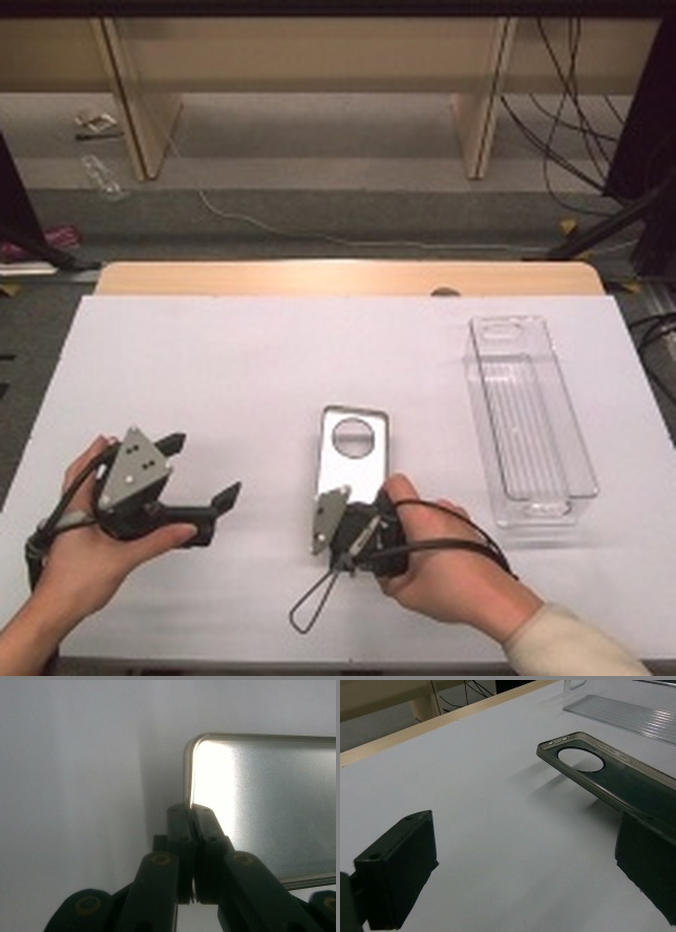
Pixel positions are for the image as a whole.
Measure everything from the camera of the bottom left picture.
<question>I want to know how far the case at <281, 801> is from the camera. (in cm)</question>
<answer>Roughly 15 centimetres.</answer>
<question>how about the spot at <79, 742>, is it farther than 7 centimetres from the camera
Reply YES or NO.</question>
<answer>YES</answer>
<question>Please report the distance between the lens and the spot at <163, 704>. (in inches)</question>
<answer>6 inches.</answer>
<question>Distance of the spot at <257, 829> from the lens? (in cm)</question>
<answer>Around 14 centimetres.</answer>
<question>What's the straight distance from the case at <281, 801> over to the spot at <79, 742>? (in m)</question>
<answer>I'd say 0.13 metres.</answer>
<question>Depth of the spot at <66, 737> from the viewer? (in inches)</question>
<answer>Its depth is about 5 inches.</answer>
